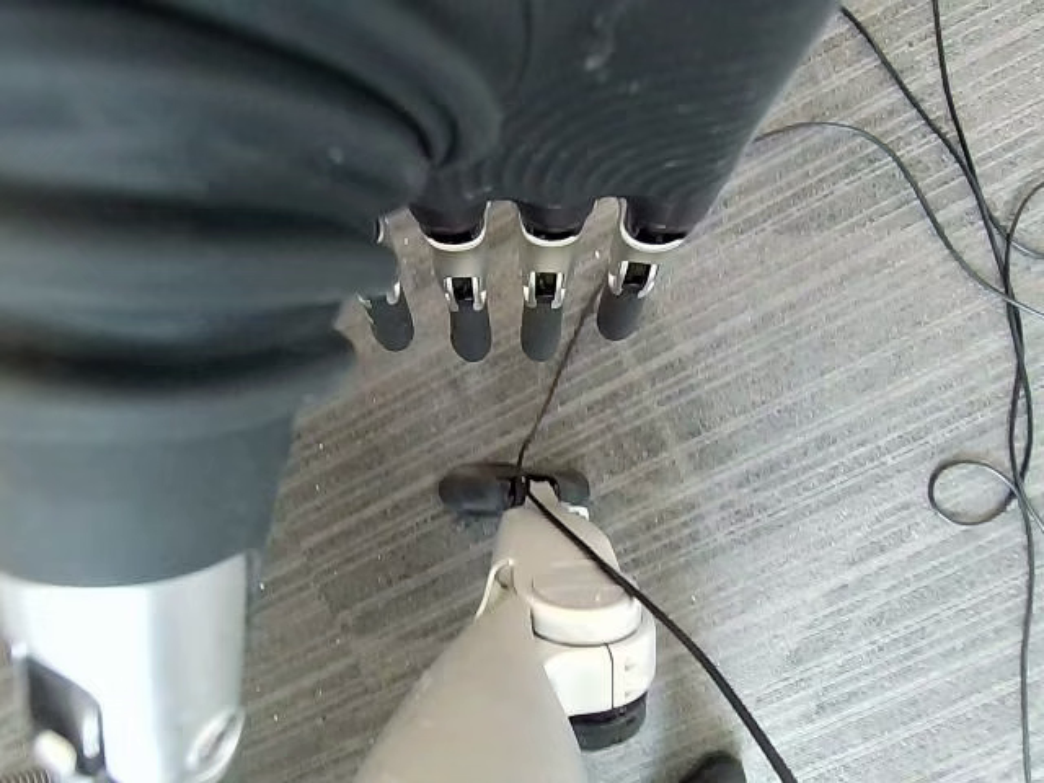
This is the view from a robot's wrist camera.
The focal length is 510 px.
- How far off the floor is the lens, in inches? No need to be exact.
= 26
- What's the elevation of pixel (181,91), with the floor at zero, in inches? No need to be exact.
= 24
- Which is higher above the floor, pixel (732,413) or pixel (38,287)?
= pixel (38,287)
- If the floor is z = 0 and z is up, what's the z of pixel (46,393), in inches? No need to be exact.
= 24
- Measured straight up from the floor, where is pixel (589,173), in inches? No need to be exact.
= 22
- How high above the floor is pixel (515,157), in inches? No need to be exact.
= 23
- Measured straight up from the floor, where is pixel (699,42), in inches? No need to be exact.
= 23
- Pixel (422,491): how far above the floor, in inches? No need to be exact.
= 0
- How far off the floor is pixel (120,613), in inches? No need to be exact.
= 24
